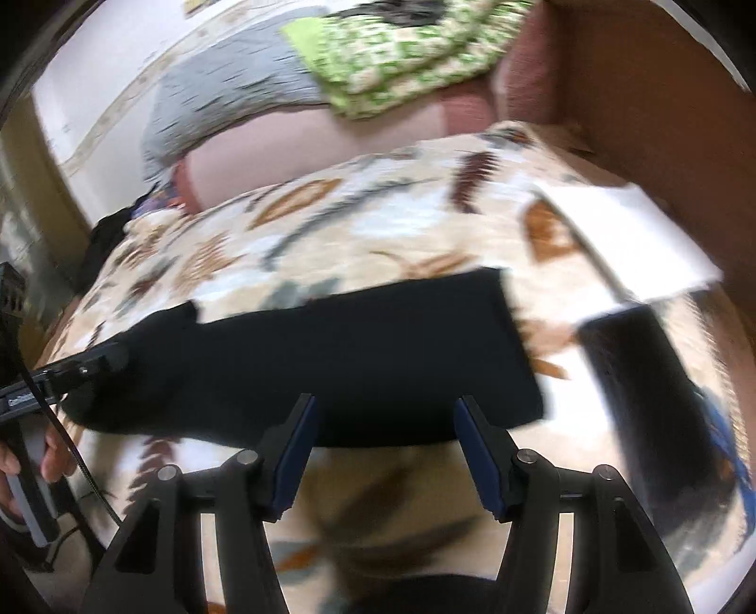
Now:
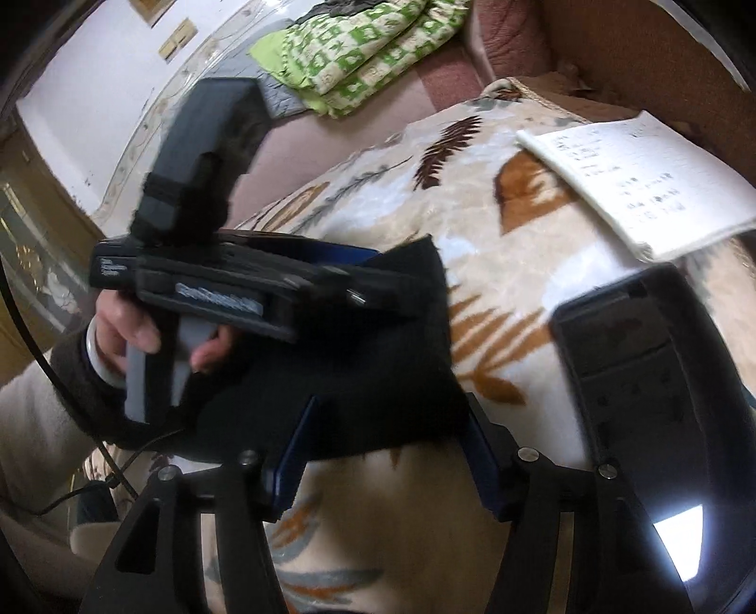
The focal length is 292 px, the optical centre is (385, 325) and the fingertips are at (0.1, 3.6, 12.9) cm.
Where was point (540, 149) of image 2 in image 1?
[557, 202]
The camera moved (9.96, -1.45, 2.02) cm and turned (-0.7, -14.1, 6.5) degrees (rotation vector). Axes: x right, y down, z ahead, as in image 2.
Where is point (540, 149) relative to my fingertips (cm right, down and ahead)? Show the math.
Match in image 1: (557, 202)
Lens distortion: too large to triangulate
Depth ~ 17.8 cm
Right of the camera ~ 12.5 cm
Down from the camera ~ -14.2 cm
From the fingertips = (right, down, depth) - fingertips = (12.5, -14.2, 17.8) - (0.1, 3.6, 12.9) = (12.4, -17.8, 4.9) cm
Between the fingers? no
